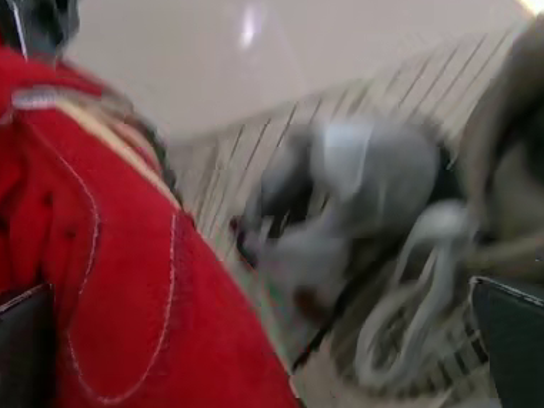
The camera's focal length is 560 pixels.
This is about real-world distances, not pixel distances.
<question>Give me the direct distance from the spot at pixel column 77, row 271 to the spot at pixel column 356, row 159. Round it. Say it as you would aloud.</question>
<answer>Fourteen centimetres</answer>
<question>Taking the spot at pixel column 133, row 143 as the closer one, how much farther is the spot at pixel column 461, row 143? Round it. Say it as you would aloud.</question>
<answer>Eleven centimetres</answer>
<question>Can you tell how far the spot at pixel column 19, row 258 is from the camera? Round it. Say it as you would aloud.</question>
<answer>Ten centimetres</answer>
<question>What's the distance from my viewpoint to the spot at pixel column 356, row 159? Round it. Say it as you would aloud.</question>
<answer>Twenty-one centimetres</answer>
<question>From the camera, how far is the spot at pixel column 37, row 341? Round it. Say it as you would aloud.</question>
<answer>Eight centimetres</answer>
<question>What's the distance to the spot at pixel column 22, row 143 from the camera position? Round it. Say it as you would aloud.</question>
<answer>Ten centimetres</answer>
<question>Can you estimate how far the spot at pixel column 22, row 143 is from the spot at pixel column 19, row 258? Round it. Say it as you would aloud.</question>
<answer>Two centimetres</answer>
